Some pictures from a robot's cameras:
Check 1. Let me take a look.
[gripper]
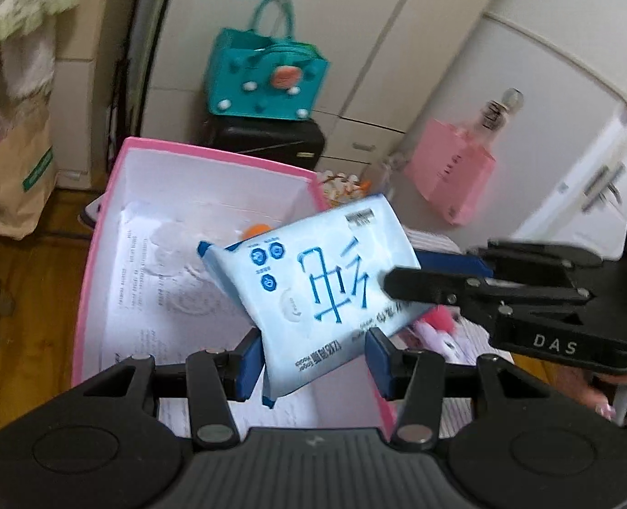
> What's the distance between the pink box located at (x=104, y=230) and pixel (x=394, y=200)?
1260 millimetres
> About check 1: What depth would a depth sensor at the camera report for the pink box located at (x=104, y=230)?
225 millimetres
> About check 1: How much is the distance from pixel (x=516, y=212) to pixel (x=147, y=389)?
1080 millimetres
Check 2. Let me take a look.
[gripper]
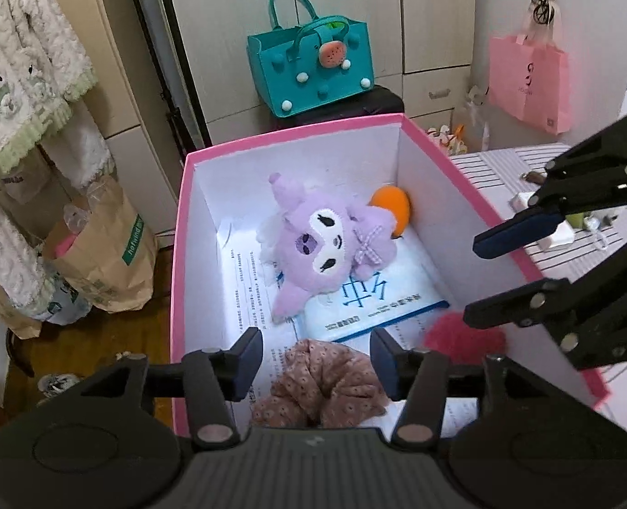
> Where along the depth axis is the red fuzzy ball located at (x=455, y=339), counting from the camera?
218 millimetres
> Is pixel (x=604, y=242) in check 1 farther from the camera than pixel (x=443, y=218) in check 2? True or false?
True
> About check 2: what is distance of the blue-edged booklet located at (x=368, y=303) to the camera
268 millimetres
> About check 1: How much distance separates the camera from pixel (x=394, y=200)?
1366 millimetres
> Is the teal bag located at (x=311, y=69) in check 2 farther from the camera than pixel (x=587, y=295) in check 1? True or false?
True
